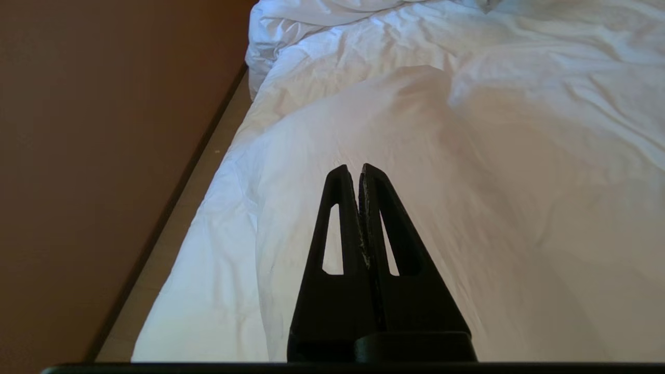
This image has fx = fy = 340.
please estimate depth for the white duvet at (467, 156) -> 427 millimeters
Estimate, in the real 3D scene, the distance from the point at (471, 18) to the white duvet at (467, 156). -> 615 millimeters
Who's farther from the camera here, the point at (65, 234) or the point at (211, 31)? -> the point at (211, 31)
